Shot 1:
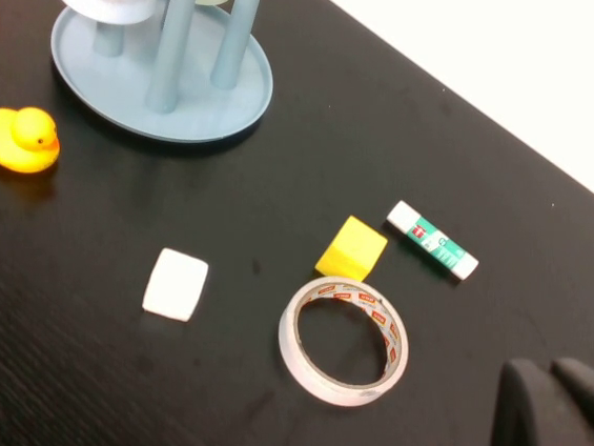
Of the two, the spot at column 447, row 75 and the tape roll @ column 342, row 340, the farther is the spot at column 447, row 75.
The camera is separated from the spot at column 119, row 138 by 50.8 centimetres.
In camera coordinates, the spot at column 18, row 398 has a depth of 37.0 centimetres.
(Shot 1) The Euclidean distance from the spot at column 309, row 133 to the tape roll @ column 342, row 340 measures 20.7 centimetres.
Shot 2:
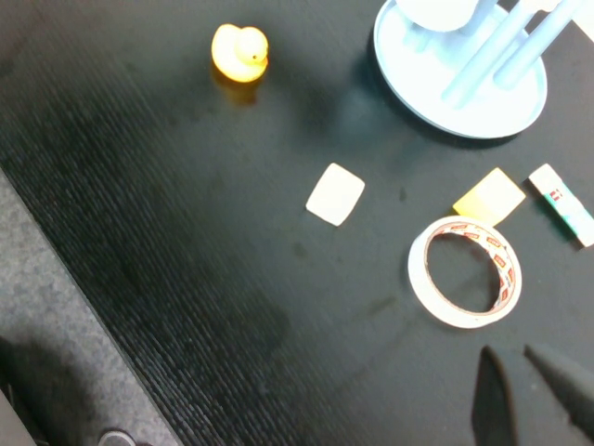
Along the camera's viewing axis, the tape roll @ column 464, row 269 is 48.6 centimetres out.
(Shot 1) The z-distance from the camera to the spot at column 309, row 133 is 58.6 centimetres.
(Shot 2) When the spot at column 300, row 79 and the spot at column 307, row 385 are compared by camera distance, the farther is the spot at column 300, row 79.
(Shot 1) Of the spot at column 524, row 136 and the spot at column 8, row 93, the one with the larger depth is the spot at column 524, row 136.
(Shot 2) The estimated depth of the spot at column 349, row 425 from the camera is 41.0 centimetres.
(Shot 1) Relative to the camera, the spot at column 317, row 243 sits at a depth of 51.4 centimetres.
